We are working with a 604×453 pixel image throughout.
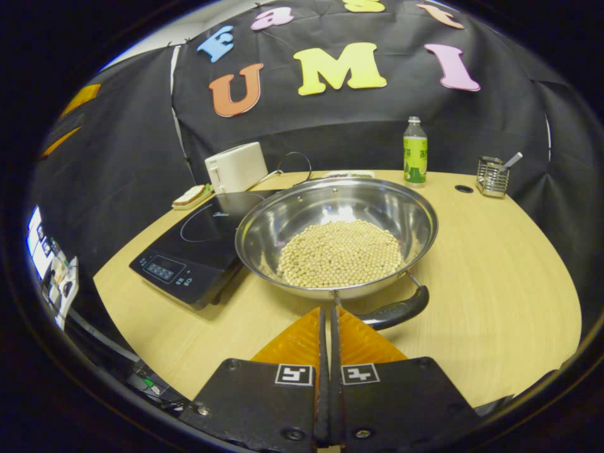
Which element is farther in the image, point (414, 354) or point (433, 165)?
point (433, 165)

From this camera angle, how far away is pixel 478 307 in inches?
5.96

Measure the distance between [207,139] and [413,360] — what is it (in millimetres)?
1076

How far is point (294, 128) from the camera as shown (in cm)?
74.8

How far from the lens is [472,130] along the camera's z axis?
1.560 ft

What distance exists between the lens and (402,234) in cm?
27.2

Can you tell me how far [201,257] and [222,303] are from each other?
85 mm

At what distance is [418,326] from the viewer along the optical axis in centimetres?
16.5

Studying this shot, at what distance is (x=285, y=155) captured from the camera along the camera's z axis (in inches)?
32.43

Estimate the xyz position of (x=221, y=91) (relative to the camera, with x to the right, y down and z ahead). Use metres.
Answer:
(-0.403, -0.711, 0.684)

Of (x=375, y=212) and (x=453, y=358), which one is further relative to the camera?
(x=375, y=212)

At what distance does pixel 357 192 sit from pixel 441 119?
0.586 m

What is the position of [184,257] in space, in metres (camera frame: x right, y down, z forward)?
(-0.193, 0.055, 0.285)

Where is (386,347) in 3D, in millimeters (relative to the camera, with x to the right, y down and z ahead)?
(43, 74, 83)

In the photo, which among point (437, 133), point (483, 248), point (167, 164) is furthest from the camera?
point (167, 164)

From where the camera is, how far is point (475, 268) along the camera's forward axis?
20.2 centimetres

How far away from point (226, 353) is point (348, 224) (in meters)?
0.290

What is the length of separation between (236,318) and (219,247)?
12.7 cm

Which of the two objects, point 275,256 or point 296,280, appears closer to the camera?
point 296,280

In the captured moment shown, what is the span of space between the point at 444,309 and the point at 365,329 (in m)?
0.146

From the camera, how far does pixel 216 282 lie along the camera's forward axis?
0.753 feet

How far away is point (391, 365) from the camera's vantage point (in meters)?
0.060

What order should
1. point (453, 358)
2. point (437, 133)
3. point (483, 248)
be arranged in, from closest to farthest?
1. point (453, 358)
2. point (483, 248)
3. point (437, 133)
